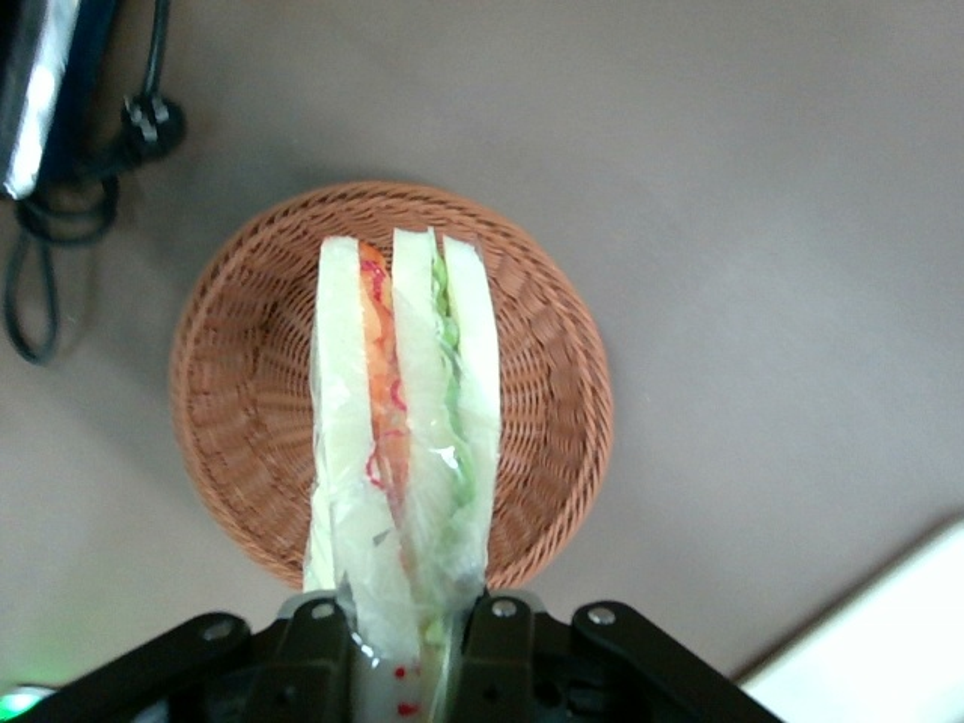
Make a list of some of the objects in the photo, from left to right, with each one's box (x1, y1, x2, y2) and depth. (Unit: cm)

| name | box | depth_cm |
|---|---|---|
| black power cable | [3, 0, 185, 365] | 38.3 |
| brown wicker basket | [172, 182, 612, 587] | 42.5 |

